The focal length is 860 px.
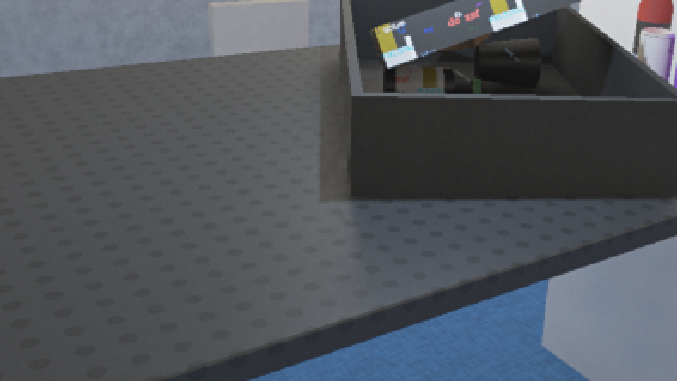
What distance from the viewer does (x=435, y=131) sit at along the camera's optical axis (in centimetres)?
96.0

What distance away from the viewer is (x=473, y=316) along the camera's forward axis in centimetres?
243.2

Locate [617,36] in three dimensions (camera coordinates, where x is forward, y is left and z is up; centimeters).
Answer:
(183.4, -62.1, 34.4)

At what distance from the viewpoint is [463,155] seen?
0.97m

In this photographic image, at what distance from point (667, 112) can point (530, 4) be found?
0.857ft

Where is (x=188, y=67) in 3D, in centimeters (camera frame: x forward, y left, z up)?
(146.0, 24.2, 20.3)

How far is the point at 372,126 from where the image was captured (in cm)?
95.7

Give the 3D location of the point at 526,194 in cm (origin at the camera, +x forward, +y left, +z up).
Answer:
(99.4, -22.1, -0.5)

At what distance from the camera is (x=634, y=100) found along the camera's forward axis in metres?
0.95

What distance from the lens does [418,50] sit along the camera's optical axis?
1.13 m

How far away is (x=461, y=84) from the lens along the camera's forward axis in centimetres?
125.0

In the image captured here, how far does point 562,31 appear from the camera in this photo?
1458mm

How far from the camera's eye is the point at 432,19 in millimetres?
1121
